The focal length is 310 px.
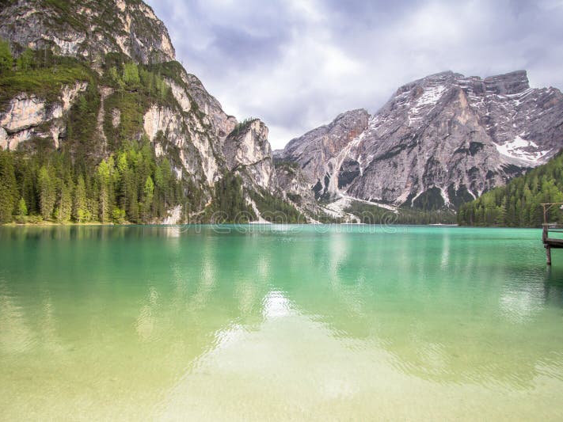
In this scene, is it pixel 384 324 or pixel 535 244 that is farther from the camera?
pixel 535 244

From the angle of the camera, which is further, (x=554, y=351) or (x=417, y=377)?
(x=554, y=351)

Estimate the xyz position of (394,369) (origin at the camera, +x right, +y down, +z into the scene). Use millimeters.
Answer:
(3240, 4534, 8655)

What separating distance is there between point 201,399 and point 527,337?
1195cm

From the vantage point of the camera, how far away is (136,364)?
8704 mm

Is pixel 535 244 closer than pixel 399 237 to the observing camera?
Yes

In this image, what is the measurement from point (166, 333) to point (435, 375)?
8874 mm

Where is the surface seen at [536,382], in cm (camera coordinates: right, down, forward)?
(684, 460, 802)

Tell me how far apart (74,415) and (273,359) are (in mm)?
4979

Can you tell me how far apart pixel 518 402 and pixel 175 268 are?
2448 centimetres

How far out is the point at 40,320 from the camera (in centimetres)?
1239

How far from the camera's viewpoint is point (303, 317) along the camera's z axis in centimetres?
1368

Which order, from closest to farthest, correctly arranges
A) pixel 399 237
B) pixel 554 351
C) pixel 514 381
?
pixel 514 381, pixel 554 351, pixel 399 237

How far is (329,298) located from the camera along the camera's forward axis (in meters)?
17.2

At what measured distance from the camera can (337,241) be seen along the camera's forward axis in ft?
213

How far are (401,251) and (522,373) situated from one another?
124 ft

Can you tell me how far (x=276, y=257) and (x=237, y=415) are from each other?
1140 inches

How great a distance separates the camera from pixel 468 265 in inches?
1204

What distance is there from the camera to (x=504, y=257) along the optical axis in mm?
36431

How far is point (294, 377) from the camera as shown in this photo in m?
8.21

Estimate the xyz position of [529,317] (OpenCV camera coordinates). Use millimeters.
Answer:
(11493, 4975, 13877)

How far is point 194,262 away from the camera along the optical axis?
1187 inches

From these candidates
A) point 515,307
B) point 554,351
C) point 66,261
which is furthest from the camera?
point 66,261
